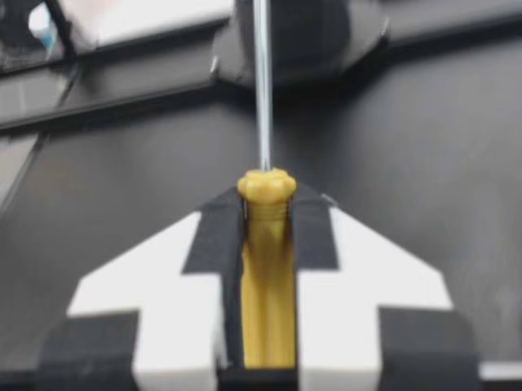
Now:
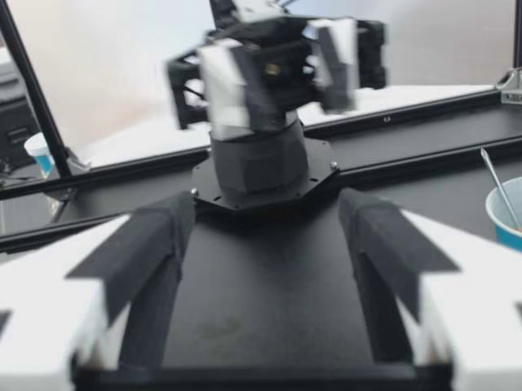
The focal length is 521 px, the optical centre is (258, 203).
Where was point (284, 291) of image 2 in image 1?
[320, 183]
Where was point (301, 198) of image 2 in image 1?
[342, 75]
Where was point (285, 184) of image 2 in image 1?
[323, 56]
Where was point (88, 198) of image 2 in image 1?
[97, 76]
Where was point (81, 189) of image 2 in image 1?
[89, 65]
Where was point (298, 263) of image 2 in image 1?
[337, 150]
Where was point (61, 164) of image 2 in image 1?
[65, 41]
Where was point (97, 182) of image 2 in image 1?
[106, 59]
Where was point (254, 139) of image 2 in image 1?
[285, 1]
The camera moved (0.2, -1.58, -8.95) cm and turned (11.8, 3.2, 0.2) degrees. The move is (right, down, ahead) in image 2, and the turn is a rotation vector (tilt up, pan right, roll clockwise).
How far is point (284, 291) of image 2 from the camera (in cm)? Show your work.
Match in image 1: (320, 183)
Lens distortion: small
Corrected for the turn = (320, 183) rotated by (-11.8, -3.2, -0.2) degrees = (291, 291)
Shift in x = 291 − 284 = 7 px, too small to triangulate
Depth by eye ≈ 52.4 cm
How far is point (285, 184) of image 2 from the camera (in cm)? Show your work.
Match in image 1: (323, 56)
Lens distortion: small
Corrected for the turn = (323, 56) rotated by (-11.8, -3.2, -0.2) degrees = (291, 167)
Shift in y = 167 − 184 = -17 px
Pixels from centre = 167 − 203 = -36 px
Depth = (focal length × move down − pixels from centre × move ahead) ÷ shift = (521 × (-1.58) − (-36) × (-8.95)) ÷ (-17) = (-823.18 − 322.2) ÷ (-17) = -1145.38 ÷ (-17) = 67.4 cm
